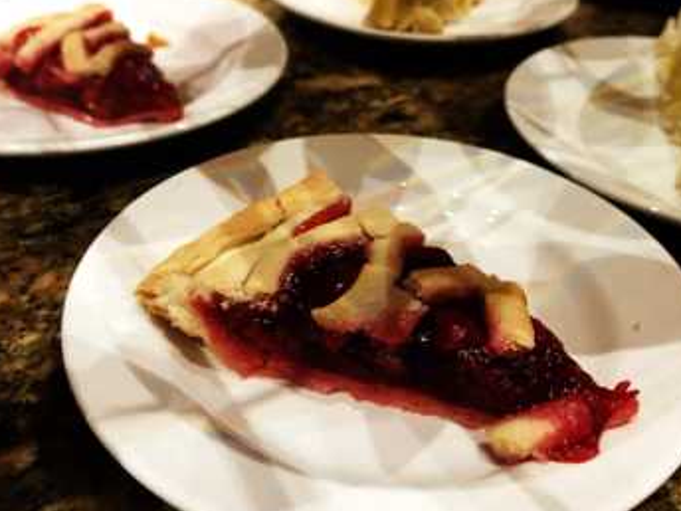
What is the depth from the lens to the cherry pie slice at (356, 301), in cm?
25.2
